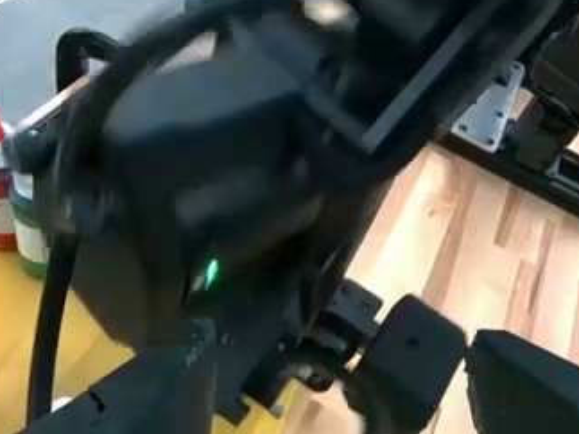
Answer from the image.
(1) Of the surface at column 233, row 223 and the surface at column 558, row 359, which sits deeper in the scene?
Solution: the surface at column 233, row 223
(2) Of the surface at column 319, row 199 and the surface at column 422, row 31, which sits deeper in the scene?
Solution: the surface at column 319, row 199
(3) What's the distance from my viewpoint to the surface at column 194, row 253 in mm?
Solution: The surface at column 194, row 253 sits about 146 mm away.
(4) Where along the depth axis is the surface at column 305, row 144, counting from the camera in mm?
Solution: Estimated at 162 mm.
